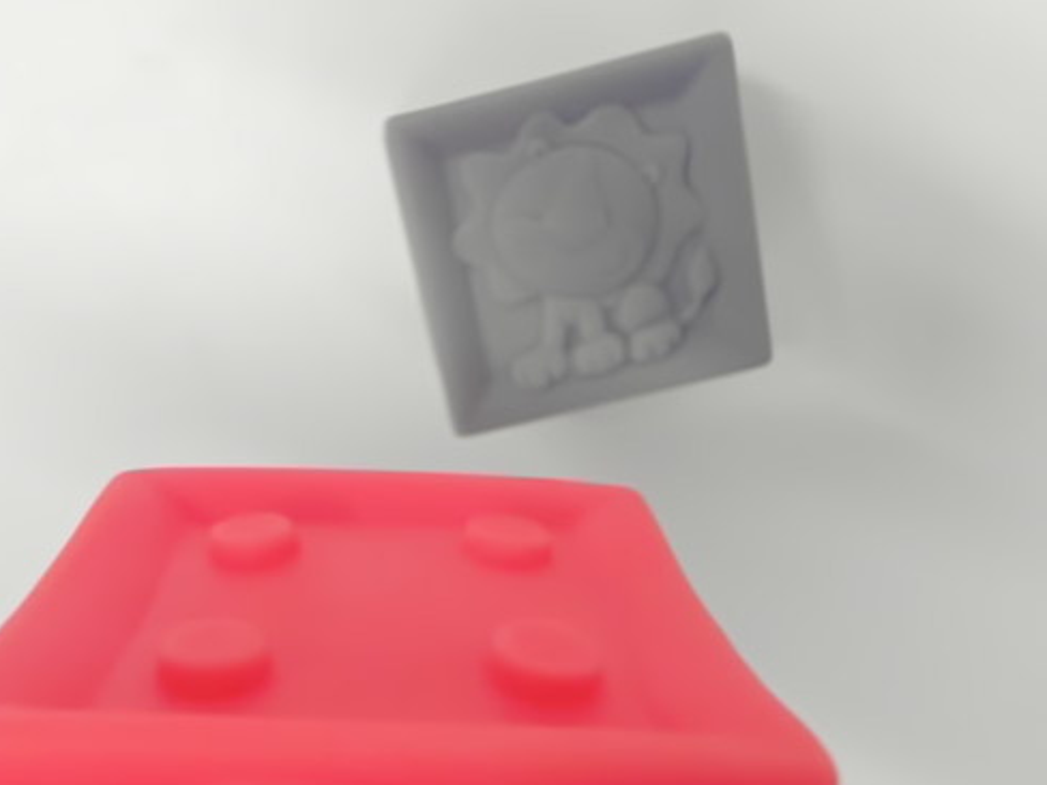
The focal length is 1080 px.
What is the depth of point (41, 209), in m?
0.23
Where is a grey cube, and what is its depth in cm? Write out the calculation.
Pixel: (578, 204)
Edge pixels: (417, 276), (749, 197)
Size in the image = √((749 − 417)² + (276 − 197)²) = 341 px
Physical size ≈ 5.4 cm
Distance = focal length × physical size / size in the image = 1080 × 5.4 / 341 = 17.1 cm
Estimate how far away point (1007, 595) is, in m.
0.25
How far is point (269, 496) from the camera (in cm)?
8.5
